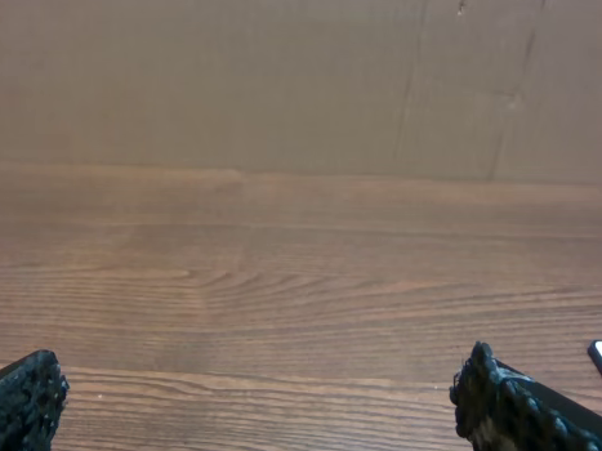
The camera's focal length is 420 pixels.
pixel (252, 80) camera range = 56.6 centimeters.
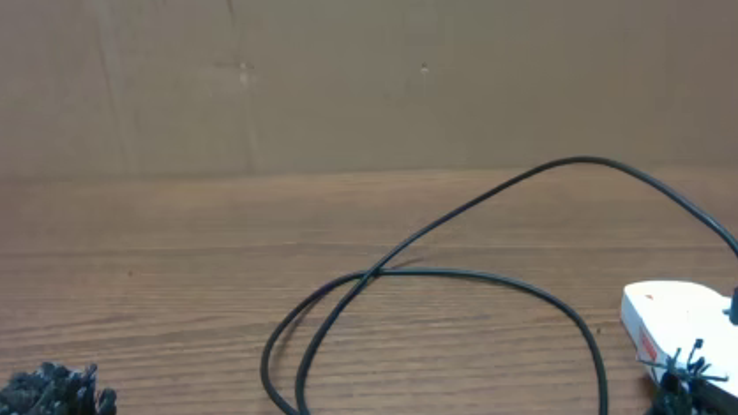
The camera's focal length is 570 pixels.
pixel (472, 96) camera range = 60.0 centimeters.
